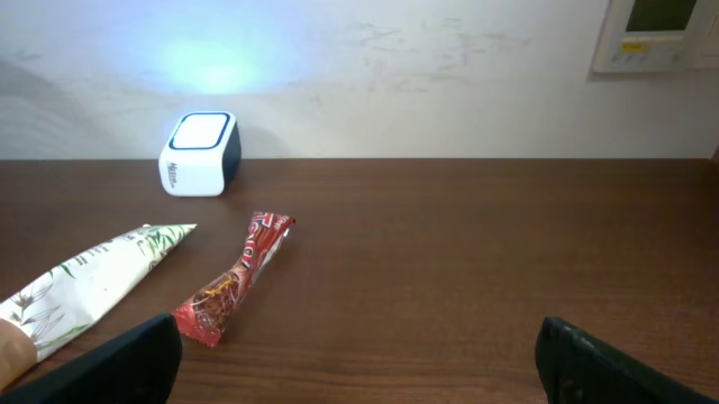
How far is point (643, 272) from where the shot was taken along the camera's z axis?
0.377 m

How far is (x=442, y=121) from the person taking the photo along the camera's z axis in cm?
60.7

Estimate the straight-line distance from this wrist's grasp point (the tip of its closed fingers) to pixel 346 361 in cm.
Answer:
21.5

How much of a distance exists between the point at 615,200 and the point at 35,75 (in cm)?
91.5

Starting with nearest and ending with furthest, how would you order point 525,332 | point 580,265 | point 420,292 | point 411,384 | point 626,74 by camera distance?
point 411,384, point 525,332, point 420,292, point 580,265, point 626,74

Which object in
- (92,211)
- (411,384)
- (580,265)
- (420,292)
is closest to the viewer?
(411,384)

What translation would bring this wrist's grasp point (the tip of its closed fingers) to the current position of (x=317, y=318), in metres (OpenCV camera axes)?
(-0.035, 0.071, 0.233)

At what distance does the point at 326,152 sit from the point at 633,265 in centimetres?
45.7

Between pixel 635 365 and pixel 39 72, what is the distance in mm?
804

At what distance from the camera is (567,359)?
3.20 inches

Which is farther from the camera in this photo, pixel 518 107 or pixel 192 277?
pixel 518 107

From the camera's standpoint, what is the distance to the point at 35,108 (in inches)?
24.24

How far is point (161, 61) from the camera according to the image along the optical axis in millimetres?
573

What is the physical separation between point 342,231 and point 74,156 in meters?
0.550

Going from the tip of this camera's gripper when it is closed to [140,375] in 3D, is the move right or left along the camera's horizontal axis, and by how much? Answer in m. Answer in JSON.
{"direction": "left", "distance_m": 0.047}

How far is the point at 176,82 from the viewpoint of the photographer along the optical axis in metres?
0.588

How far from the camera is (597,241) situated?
424 mm

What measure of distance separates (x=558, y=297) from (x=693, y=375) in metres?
0.102

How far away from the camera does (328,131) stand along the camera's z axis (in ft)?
2.040

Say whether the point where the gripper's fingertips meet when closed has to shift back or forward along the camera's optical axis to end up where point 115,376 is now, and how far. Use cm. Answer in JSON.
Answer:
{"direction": "back", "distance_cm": 2.4}

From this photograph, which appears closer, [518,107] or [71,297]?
[71,297]

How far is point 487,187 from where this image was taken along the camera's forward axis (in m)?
0.543

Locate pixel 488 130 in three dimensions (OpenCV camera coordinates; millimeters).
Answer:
(222, -118, 613)

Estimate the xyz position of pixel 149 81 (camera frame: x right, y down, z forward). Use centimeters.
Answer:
(-33.5, -19.4, 58.8)

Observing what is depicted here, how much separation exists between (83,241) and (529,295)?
50.2 cm

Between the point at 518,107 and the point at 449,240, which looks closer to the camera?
the point at 449,240

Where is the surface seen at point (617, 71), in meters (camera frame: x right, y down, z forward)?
(0.399, -0.198, 0.551)
